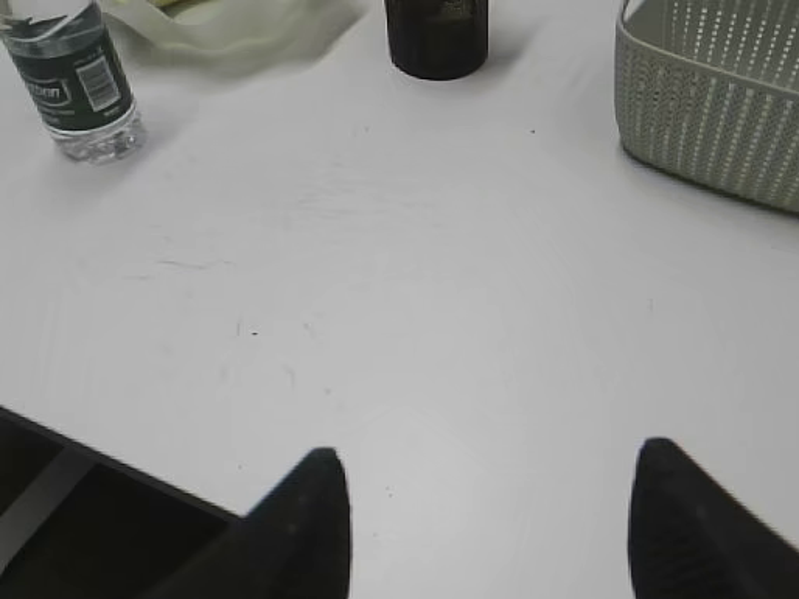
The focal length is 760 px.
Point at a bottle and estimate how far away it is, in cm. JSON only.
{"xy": [56, 39], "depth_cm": 44.7}
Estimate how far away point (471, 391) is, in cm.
40.2
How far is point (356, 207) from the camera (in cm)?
49.3
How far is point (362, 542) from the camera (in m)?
0.350
